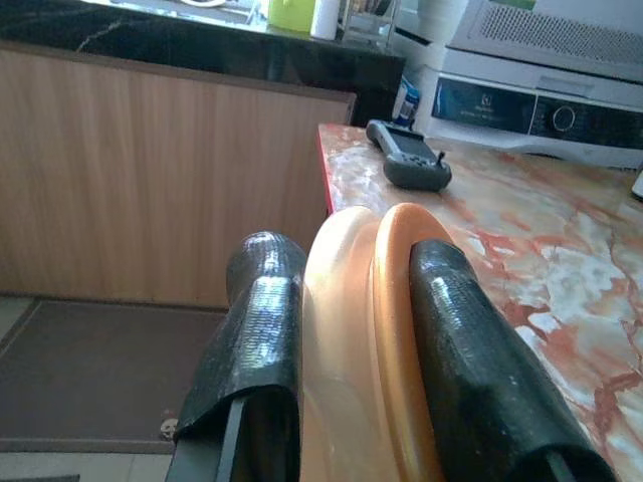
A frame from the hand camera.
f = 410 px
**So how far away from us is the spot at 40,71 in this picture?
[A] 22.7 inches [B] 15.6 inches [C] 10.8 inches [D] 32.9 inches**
D

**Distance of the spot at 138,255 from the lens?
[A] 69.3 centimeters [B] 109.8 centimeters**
B

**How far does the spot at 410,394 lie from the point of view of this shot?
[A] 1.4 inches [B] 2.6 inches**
B

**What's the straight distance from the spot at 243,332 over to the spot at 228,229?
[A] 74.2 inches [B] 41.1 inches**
B

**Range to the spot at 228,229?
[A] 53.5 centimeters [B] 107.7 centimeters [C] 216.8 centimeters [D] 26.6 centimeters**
B

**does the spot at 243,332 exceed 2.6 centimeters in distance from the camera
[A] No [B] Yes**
B

